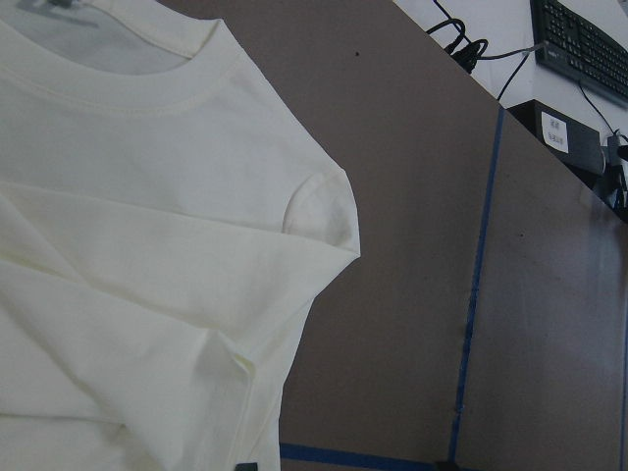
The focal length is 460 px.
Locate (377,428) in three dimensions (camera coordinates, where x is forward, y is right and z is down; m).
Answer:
(0.369, 0.051, 0.154)

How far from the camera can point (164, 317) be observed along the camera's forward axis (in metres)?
0.267

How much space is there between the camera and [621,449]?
2.125 ft

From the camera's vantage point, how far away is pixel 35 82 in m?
0.246

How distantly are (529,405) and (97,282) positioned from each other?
1.545 ft

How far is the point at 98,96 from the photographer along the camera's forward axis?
26.5 cm

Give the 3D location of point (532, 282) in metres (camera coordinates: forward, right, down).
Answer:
(0.538, 0.257, 0.052)

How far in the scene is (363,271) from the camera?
378mm

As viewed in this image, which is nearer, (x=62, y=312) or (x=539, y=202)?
(x=62, y=312)

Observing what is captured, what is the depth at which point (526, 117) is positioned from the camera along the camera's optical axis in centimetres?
67.3

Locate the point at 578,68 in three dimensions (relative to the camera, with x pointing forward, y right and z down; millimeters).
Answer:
(889, 516, -333)

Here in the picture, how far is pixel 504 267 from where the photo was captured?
0.506 metres

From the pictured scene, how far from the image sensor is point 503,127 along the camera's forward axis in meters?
0.534

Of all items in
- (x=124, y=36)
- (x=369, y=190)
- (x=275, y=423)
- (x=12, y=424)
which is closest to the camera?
(x=12, y=424)

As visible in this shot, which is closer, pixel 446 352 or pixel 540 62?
pixel 446 352

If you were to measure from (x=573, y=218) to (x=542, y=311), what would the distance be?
0.159 metres

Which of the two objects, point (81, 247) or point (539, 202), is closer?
point (81, 247)

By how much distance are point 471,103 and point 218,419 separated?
41.0 centimetres

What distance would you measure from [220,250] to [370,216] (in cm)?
14.3

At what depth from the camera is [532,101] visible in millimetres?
666

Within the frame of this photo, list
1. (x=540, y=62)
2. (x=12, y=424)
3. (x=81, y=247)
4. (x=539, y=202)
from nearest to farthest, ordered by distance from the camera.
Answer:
(x=12, y=424)
(x=81, y=247)
(x=539, y=202)
(x=540, y=62)

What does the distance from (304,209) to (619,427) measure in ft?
2.011

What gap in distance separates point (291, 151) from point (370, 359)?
0.178 meters
